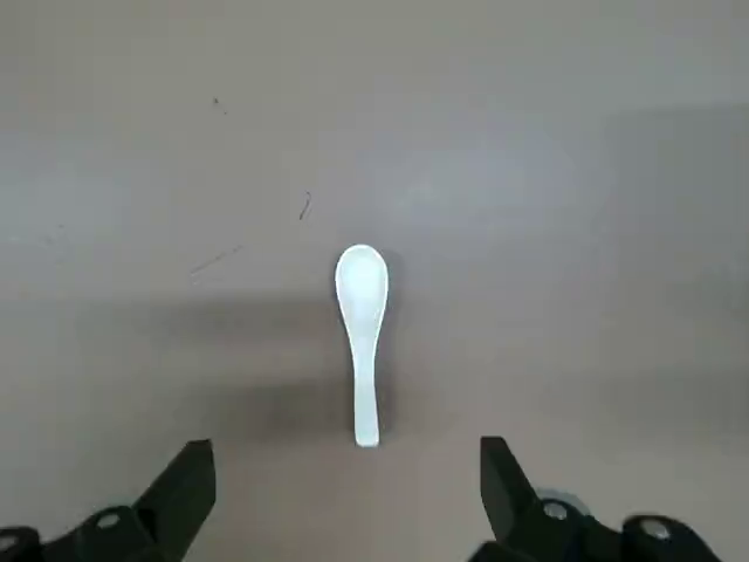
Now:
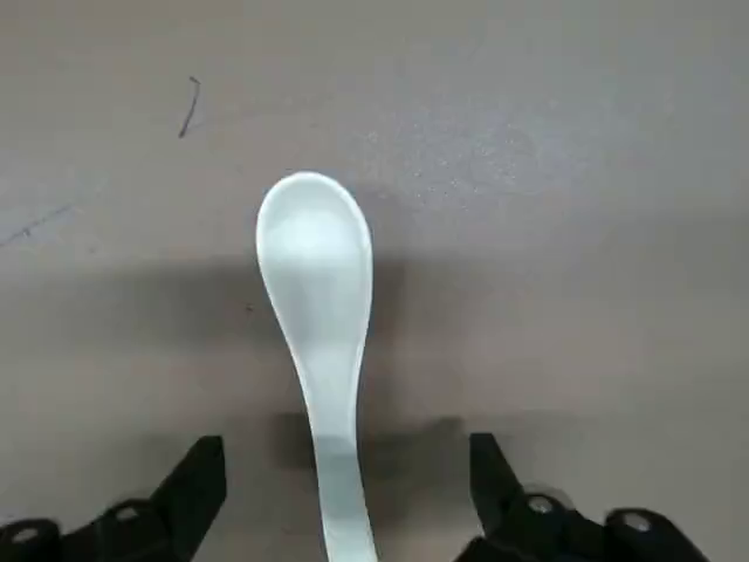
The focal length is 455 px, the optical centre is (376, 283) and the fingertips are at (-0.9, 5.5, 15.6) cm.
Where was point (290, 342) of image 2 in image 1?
[348, 329]
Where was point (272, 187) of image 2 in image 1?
[345, 250]
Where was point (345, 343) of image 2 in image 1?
[373, 331]
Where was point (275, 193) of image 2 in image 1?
[347, 254]
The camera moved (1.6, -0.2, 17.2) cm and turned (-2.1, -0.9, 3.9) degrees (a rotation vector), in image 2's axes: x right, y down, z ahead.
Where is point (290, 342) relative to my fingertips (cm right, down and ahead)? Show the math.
Same point in image 1: (348, 329)
Lens distortion: small
With the camera's turn undone = (348, 329) rotated by (2.1, 0.9, -3.9) degrees = (358, 314)
Parallax in x = 358 − 290 = 68 px
Pixels from centre = 358 − 376 = -18 px
Depth = (focal length × move right − pixels from centre × move ahead) / parallax = (455 × 1.6 − (-18) × 17.2) / 68 = (728 − (-309.6)) / 68 = 1037.6 / 68 = 15.3 cm
Right of the camera = (x − centre x) × depth / focal length = (290 − 376) × 15.3 / 455 = -2.9 cm
Down from the camera = (y − centre y) × depth / focal length = (342 − 283) × 15.3 / 455 = 2.0 cm
Offset = (right, down, depth) − fingertips = (-2.9, 2.0, 15.3) − (-0.9, 5.5, 15.6) = (-2.0, -3.5, -0.3) cm
Would the fingertips close on that exact spot? no
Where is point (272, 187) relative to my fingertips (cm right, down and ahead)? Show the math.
Same point in image 1: (345, 250)
Lens distortion: small
With the camera's turn undone = (345, 250) rotated by (2.1, 0.9, -3.9) degrees = (349, 235)
Parallax in x = 349 − 272 = 77 px
Pixels from centre = 349 − 376 = -27 px
Depth = (focal length × move right − pixels from centre × move ahead) / parallax = (455 × 1.6 − (-27) × 17.2) / 77 = (728 − (-464.4)) / 77 = 1192.4 / 77 = 15.5 cm
Right of the camera = (x − centre x) × depth / focal length = (272 − 376) × 15.5 / 455 = -3.5 cm
Down from the camera = (y − centre y) × depth / focal length = (187 − 283) × 15.5 / 455 = -3.3 cm
Offset = (right, down, depth) − fingertips = (-3.5, -3.3, 15.5) − (-0.9, 5.5, 15.6) = (-2.6, -8.8, -0.1) cm
Would the fingertips close on that exact spot? no
